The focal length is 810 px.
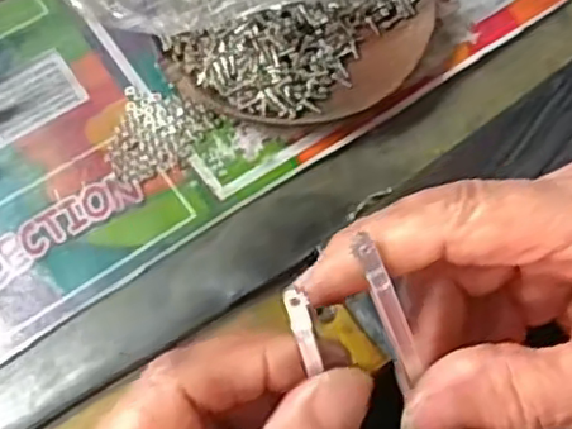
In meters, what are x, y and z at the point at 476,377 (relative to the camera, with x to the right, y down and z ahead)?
(0.045, 0.038, 0.193)

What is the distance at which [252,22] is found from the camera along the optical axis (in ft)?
0.999

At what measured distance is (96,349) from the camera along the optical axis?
0.281 m

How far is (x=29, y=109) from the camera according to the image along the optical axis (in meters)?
0.321

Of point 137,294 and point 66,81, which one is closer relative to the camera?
point 137,294

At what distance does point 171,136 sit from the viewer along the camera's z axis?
315mm

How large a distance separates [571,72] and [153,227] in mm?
177

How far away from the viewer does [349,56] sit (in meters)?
0.323

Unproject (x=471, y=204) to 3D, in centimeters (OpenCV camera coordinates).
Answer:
(4.2, -0.2, 18.4)

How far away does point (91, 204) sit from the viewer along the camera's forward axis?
30.5 centimetres

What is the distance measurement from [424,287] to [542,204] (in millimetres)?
40

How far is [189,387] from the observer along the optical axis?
188 millimetres

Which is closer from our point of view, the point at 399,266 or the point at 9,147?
the point at 399,266

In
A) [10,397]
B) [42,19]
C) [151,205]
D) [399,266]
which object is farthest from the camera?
[42,19]

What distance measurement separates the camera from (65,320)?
287 mm

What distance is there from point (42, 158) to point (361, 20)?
0.452 ft

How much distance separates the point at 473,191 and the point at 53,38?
0.698 ft

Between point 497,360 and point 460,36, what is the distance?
180 mm

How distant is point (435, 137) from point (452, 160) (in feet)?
0.038

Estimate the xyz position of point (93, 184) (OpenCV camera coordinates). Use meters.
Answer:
(-0.073, -0.012, 0.308)

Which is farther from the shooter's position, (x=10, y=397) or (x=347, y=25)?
(x=347, y=25)

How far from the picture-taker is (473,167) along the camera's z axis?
308mm

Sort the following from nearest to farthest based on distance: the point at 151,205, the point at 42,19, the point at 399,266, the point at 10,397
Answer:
the point at 399,266
the point at 10,397
the point at 151,205
the point at 42,19
